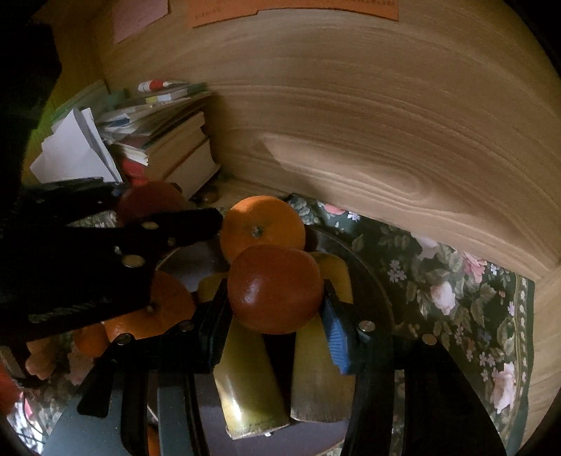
Distance of the surface at 237,416 from the lens?
In camera coordinates, the surface at 237,416 has a depth of 0.083m.
Distance of the surface at 245,306 from the lens?
In camera coordinates, the surface at 245,306 has a depth of 0.089m.
Distance of the surface at 223,116 from the lens?
In camera coordinates, the surface at 223,116 has a depth of 0.223m.
Distance of the surface at 240,72 from the lens?
In camera coordinates, the surface at 240,72 has a depth of 0.172m.
Distance of the surface at 420,293 from the lens?
In camera coordinates, the surface at 420,293 has a depth of 0.162m.
Distance of the surface at 152,147 from the lens?
In camera coordinates, the surface at 152,147 has a depth of 0.179m.
How much distance separates the camera from the surface at 285,89?
The photo places the surface at 285,89 at a depth of 0.170m.
Any idea how far the surface at 237,416 is from the surface at 223,116?
The direct distance between the surface at 237,416 and the surface at 223,116 works out to 0.275m.
